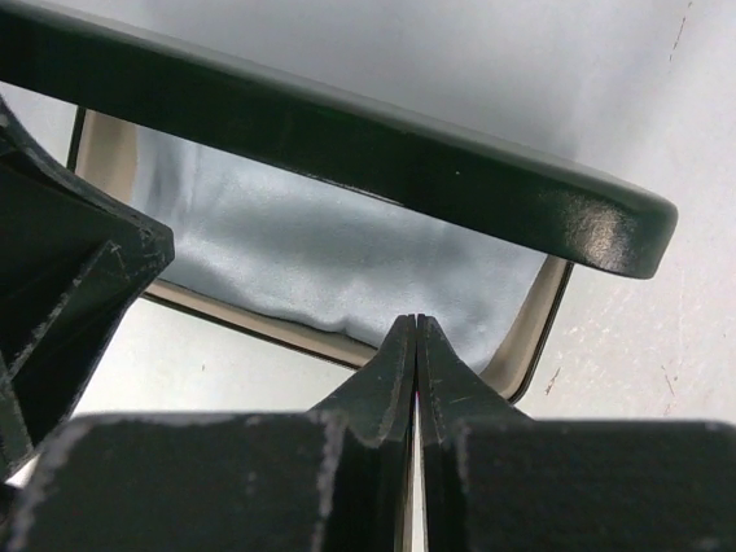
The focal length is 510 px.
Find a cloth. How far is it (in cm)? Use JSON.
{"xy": [275, 241], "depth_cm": 17.5}
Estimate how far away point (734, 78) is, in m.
0.15
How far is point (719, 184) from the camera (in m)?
0.16
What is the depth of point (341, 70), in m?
0.16
